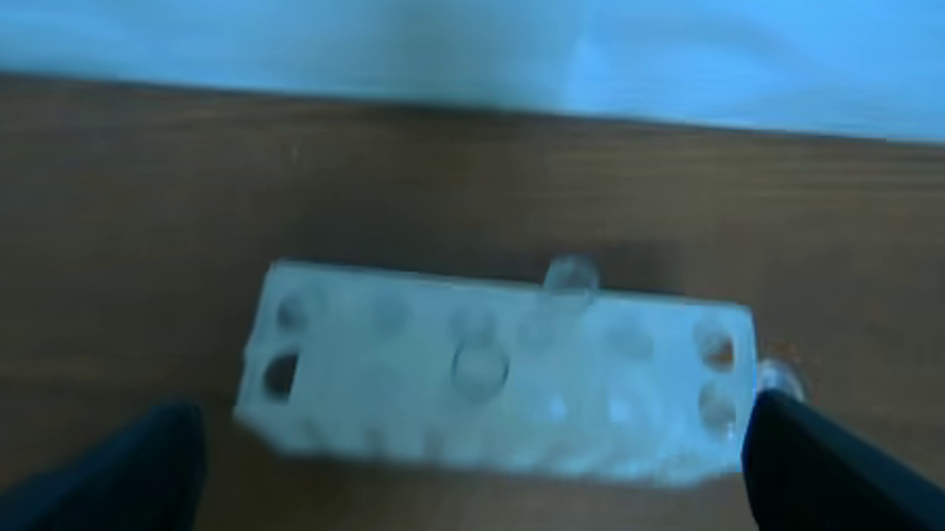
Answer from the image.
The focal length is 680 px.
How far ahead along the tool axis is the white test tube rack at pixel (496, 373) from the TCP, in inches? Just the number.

4.3

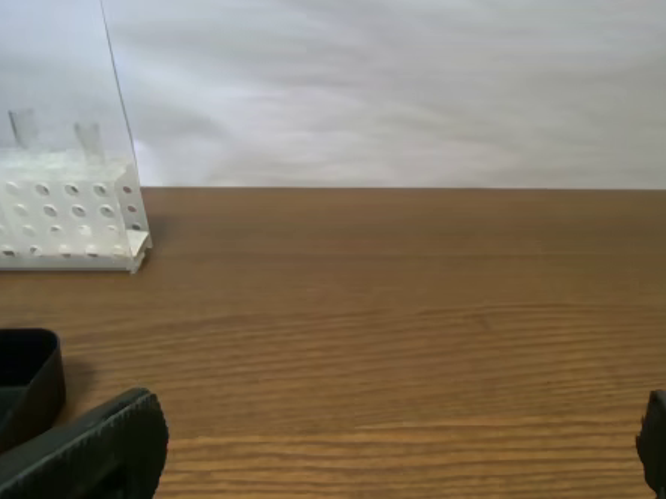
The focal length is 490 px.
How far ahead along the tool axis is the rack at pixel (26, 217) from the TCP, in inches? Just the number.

10.6

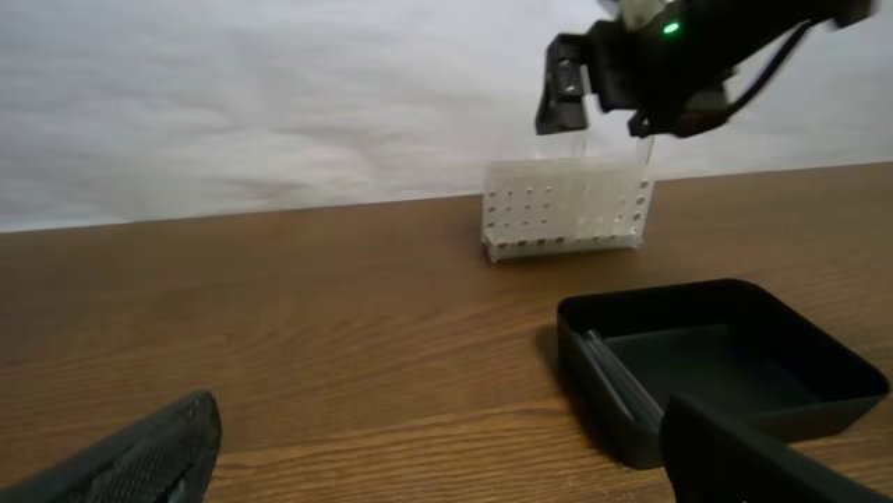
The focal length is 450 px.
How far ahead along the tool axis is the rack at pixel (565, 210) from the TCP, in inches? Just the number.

15.1

